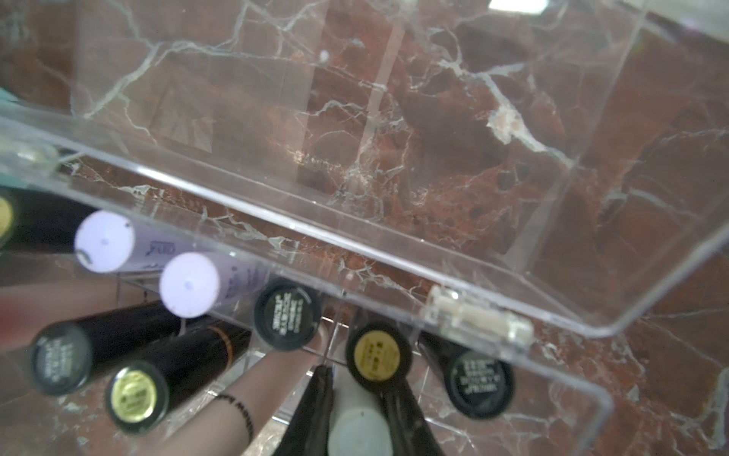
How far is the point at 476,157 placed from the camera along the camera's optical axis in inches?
6.26

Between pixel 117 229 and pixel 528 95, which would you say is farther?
pixel 528 95

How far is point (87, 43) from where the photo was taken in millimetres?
169

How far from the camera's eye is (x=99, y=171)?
0.16 m

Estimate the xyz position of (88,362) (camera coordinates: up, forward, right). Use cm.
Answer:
(-3.5, 7.3, -7.6)

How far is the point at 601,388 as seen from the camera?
14.6cm

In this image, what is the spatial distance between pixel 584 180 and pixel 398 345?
0.17 meters

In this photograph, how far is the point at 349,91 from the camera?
16.3 cm

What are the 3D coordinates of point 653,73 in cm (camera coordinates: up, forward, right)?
(9.2, 16.2, 18.8)

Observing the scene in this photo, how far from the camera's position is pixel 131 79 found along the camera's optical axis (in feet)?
0.54

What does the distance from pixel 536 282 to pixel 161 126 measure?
24.8 centimetres

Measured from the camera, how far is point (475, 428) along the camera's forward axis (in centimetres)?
14.5

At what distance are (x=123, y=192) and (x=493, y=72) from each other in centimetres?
24.4

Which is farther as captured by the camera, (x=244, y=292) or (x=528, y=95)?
(x=528, y=95)

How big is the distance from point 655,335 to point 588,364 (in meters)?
0.04

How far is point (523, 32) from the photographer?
0.542ft

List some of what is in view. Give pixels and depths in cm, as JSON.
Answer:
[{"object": "white lipstick", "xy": [358, 430], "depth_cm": 6.7}]

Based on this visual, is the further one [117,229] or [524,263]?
[524,263]
